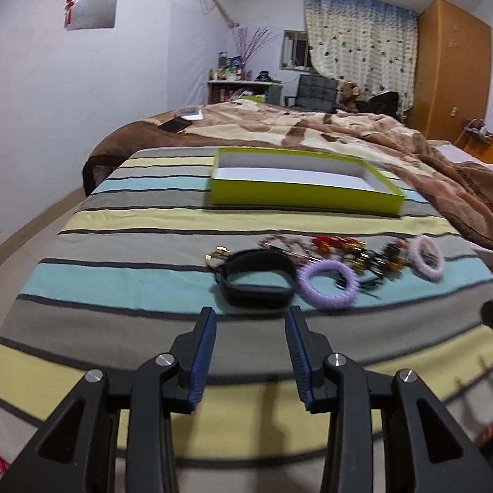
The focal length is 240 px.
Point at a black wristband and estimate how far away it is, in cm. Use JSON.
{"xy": [262, 297], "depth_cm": 17.7}
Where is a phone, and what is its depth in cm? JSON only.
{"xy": [177, 124], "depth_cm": 86.1}
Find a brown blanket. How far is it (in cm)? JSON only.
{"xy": [271, 126], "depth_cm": 92.3}
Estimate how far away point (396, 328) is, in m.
0.162
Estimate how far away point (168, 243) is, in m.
0.230
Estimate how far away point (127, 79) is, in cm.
126.7
